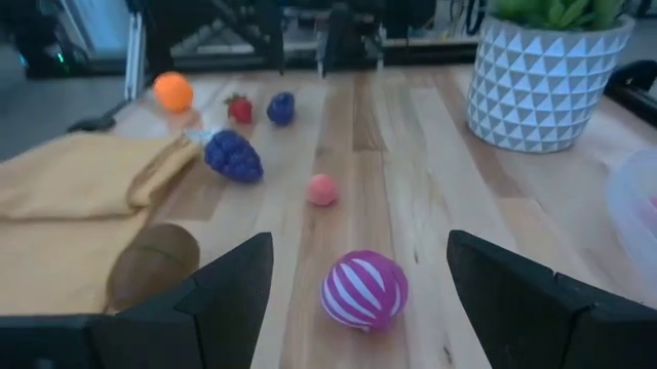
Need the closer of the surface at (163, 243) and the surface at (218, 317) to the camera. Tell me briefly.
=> Should be the surface at (218, 317).
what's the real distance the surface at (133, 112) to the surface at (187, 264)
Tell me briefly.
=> Straight line: 39 cm.
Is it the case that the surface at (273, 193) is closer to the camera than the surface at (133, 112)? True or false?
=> True.
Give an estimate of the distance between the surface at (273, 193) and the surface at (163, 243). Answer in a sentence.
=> It comes to 13 cm.
